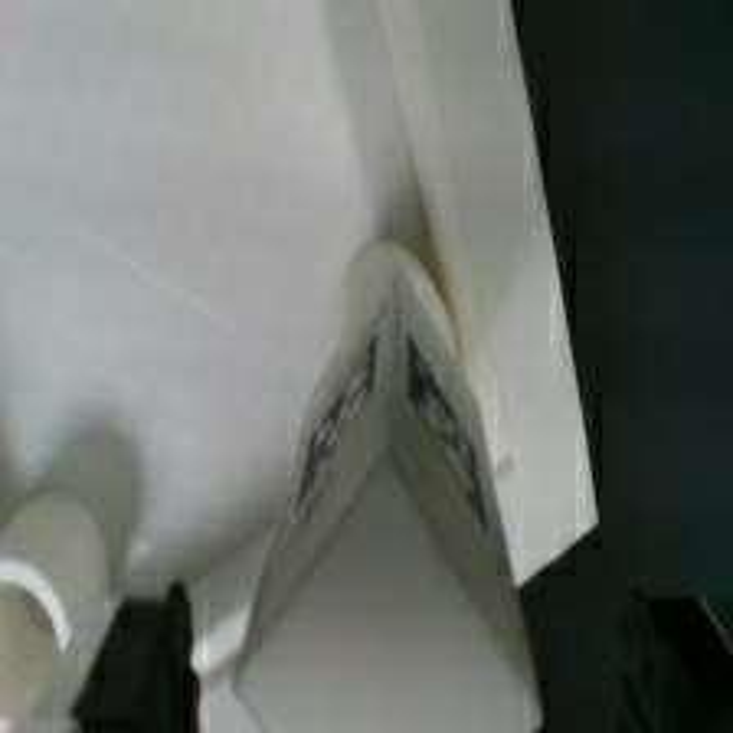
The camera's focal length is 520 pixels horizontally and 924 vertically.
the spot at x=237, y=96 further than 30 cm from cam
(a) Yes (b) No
(b)
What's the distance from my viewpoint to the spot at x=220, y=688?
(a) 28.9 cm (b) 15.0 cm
(b)
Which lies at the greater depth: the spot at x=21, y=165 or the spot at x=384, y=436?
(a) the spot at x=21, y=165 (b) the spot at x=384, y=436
(a)
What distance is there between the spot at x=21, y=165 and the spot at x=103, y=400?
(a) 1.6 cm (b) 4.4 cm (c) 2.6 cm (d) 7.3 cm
(b)
